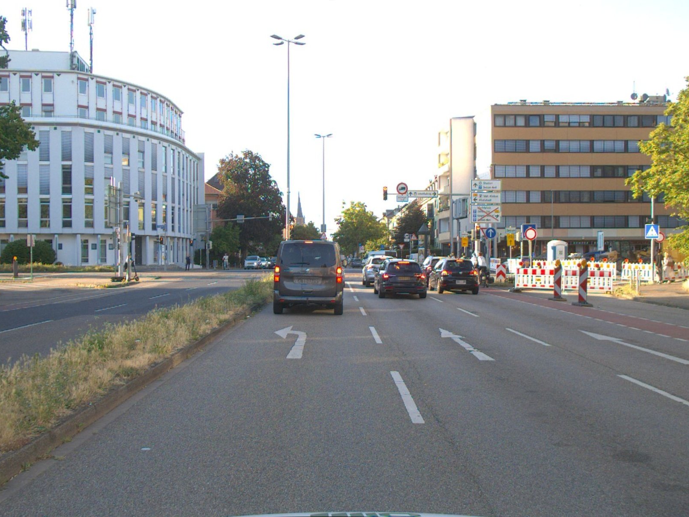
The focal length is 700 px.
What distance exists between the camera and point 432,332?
1424 cm

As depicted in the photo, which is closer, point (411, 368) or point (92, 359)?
point (92, 359)

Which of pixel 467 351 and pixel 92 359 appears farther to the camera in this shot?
pixel 467 351

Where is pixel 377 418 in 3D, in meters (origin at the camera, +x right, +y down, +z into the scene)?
(0.31, 1.46, 6.66)

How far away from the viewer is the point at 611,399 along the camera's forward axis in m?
7.64

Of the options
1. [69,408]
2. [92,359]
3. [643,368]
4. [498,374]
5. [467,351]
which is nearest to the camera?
[69,408]

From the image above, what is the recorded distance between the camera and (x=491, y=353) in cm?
1113

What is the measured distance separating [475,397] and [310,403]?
6.07 feet

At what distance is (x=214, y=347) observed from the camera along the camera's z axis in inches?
456

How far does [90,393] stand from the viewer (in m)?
6.51

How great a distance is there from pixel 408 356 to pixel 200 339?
3.46m

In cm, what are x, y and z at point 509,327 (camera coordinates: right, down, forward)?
(361, 145, 1534)

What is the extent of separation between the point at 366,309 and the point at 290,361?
10.2m

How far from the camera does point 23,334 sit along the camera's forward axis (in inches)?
545

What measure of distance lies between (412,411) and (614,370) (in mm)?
4045

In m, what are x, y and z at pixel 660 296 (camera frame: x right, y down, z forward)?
(12.31, 1.41, 27.40)

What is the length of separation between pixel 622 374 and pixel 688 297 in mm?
19876

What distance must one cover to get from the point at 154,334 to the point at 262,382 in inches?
140

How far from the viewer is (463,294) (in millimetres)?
28463

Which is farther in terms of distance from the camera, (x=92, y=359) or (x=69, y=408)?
(x=92, y=359)

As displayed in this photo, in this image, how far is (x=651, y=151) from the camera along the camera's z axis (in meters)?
32.1

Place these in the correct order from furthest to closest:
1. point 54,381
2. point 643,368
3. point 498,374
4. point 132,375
1. point 643,368
2. point 498,374
3. point 132,375
4. point 54,381

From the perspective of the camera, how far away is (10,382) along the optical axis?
21.4ft
